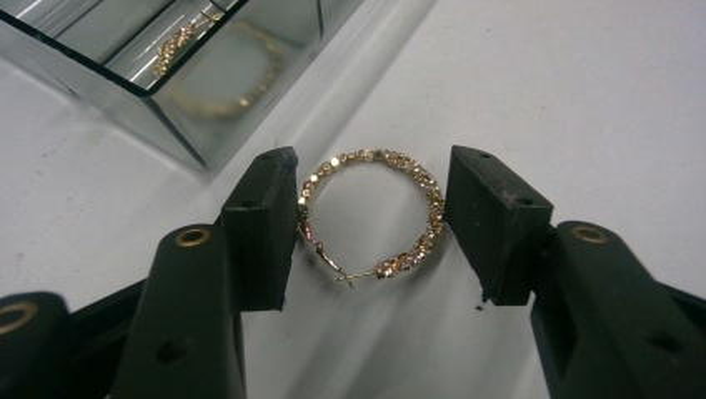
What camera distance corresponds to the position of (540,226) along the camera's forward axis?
0.228 feet

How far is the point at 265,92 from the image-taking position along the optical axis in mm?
114

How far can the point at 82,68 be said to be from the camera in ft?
0.266

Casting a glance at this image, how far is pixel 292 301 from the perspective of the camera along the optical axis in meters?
0.100

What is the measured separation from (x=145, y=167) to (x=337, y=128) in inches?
2.55

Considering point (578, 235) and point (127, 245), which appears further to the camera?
point (127, 245)

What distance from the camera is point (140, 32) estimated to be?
13.1 cm

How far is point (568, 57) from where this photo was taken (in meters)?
0.132

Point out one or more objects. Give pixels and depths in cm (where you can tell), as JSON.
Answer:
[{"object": "compartment box", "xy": [125, 57], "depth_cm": 12.9}, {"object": "hoop earring", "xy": [372, 215]}]

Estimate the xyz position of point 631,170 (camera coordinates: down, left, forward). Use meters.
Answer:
(-0.009, -0.089, 0.114)

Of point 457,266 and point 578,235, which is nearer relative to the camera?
point 578,235

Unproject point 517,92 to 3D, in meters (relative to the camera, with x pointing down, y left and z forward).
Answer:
(-0.038, -0.058, 0.126)

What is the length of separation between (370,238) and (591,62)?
0.347 ft

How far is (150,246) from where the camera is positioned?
10.8 centimetres

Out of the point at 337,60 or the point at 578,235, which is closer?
the point at 578,235

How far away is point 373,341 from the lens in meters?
0.096

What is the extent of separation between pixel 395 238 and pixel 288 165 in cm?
3.8

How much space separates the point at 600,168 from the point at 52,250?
0.172 m
